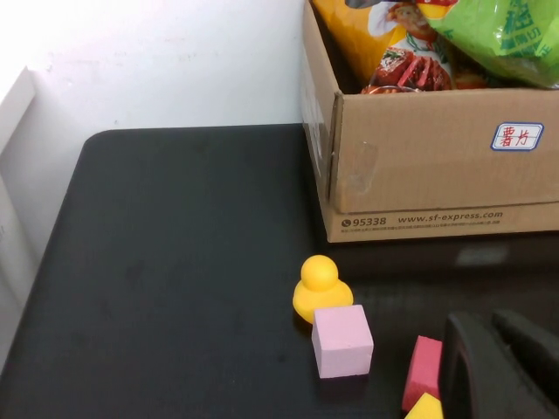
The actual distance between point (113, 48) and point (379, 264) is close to 14.3 inches.
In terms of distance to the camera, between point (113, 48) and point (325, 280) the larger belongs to point (113, 48).
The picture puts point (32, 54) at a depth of 22.3 inches.
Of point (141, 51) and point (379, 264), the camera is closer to point (379, 264).
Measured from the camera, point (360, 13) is 18.2 inches away.
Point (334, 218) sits 17.9 inches from the camera.
